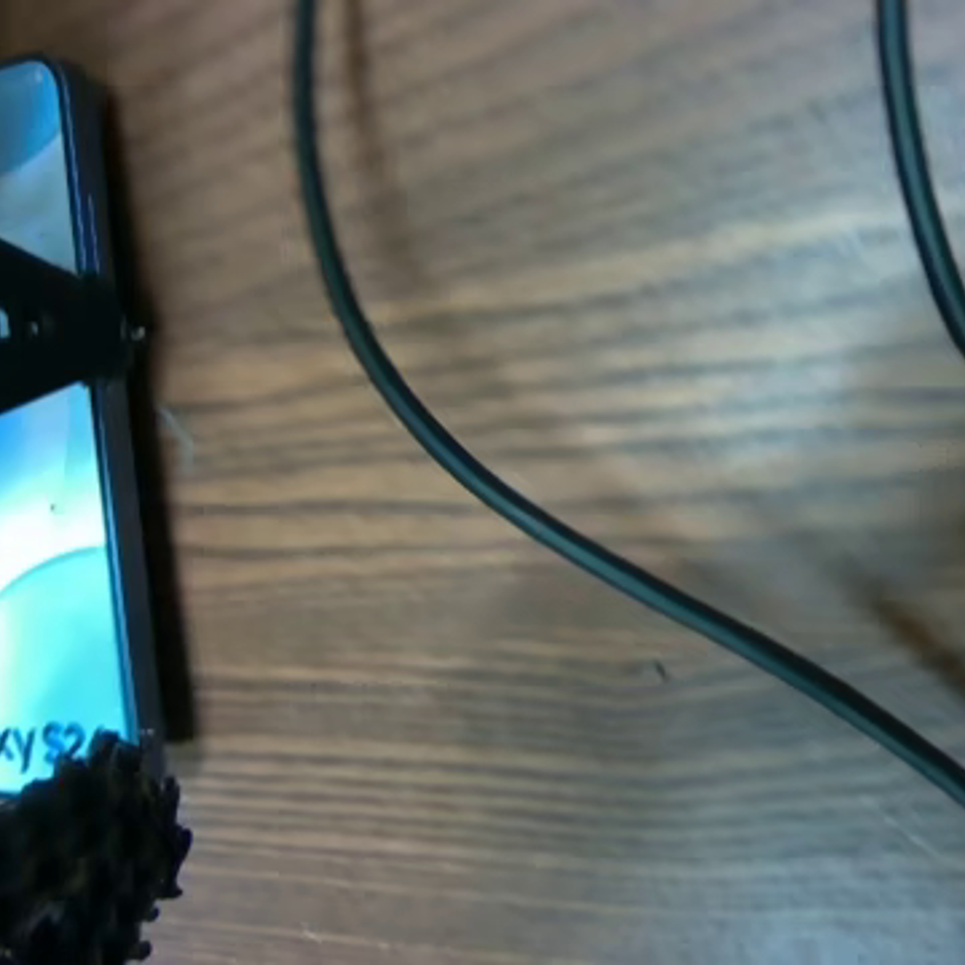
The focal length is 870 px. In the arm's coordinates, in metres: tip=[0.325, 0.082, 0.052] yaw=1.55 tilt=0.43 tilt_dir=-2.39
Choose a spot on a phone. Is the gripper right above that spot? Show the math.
Phone: pixel (12, 540)
Where the gripper would land: (710, 651)
Error right in the picture ≈ -0.152 m
Error up in the picture ≈ 0.009 m
Picture right, in the arm's axes = (cos(yaw), sin(yaw)) = (cos(1.55), sin(1.55)) = (0.021, 1.000)
Picture up, in the arm's axes = (-sin(yaw), cos(yaw)) = (-1.000, 0.021)
Move = error right × picture right + error up × picture up = -0.152 × (0.021, 1.000) + 0.009 × (-1.000, 0.021) = (-0.012, -0.152) m
Target = tip + move = (0.325, 0.082) + (-0.012, -0.152) = (0.313, -0.070) m
Distance to move = √((-0.012)² + (-0.152)²) = 0.152 m
Lined up (within 0.02 m)? 0.152 ≥ 0.02, so no
